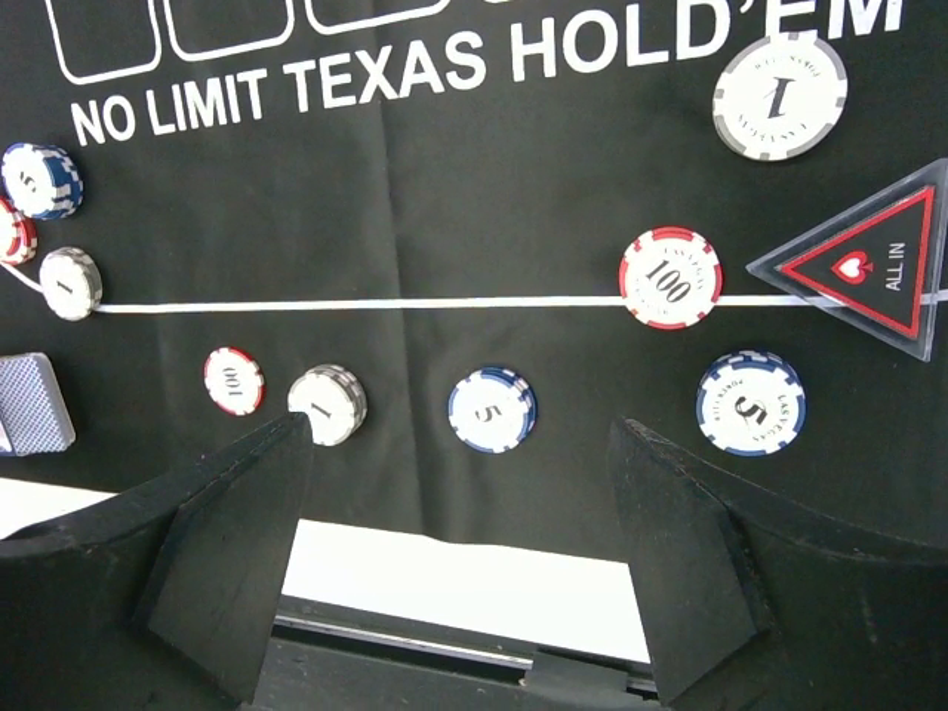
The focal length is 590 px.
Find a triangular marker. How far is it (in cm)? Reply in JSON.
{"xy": [870, 259], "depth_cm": 20.9}
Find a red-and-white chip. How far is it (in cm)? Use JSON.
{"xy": [670, 273], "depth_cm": 23.6}
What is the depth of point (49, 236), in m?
0.353
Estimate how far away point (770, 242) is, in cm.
22.6
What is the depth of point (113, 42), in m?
0.300
